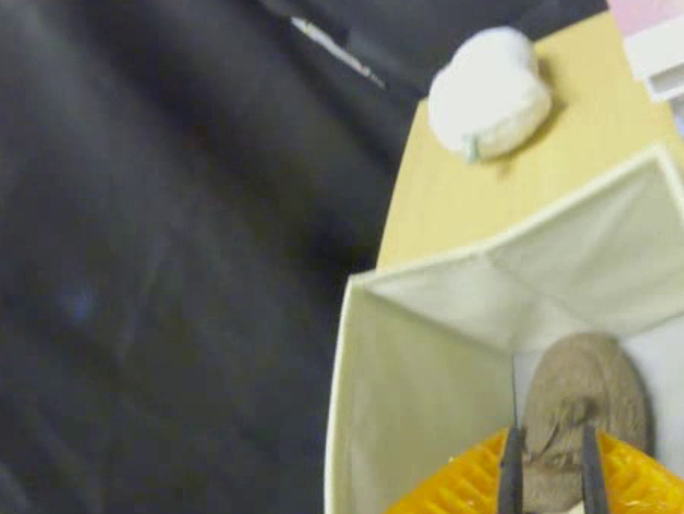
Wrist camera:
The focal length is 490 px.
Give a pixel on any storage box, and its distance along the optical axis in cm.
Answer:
(426,371), 32.5 centimetres
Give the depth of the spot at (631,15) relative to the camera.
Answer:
about 33.4 centimetres
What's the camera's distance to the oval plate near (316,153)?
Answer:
can't see any oval plate
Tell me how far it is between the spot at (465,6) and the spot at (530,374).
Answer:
about 68.2 centimetres
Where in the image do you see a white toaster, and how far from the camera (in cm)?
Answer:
no white toaster in this image
